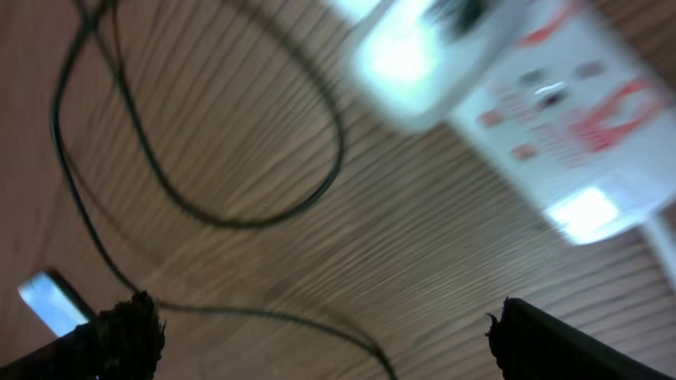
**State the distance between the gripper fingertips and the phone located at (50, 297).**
40.7 centimetres.

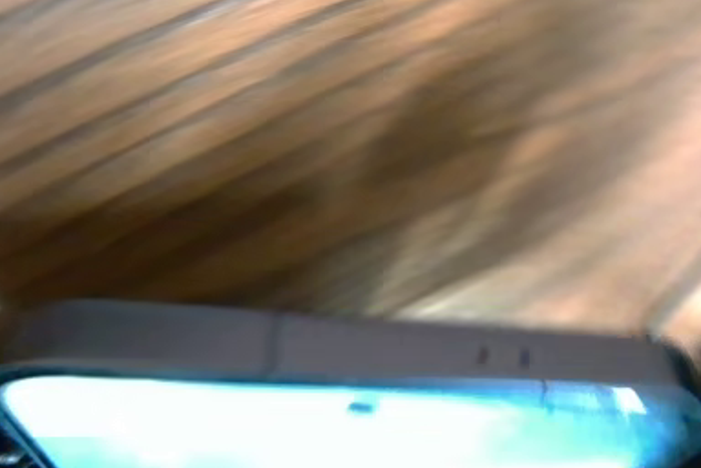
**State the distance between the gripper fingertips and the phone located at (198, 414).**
3.2 centimetres.

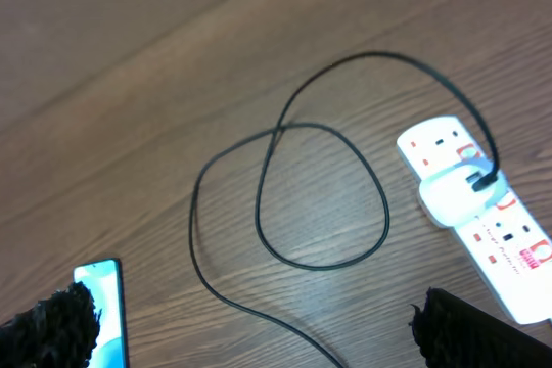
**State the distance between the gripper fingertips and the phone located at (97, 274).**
42.9 centimetres.

